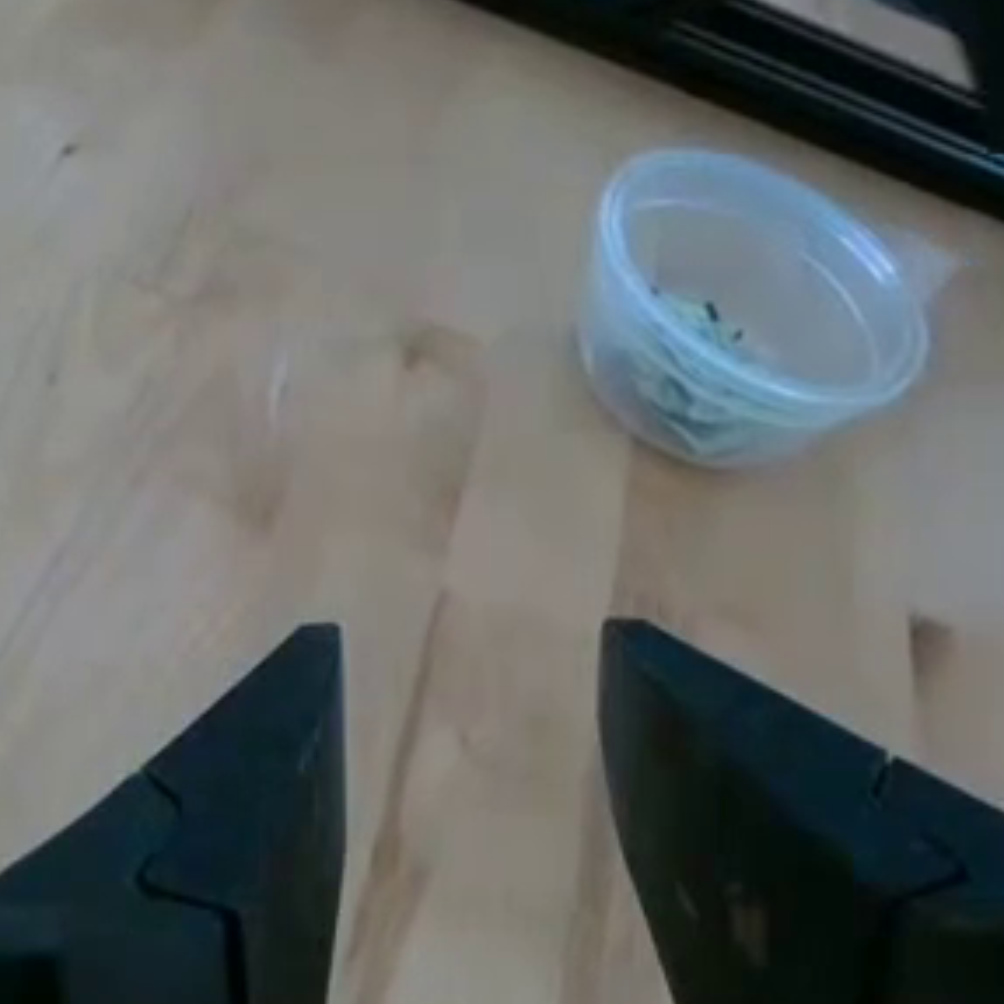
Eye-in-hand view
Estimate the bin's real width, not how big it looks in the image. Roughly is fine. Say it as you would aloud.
Four inches
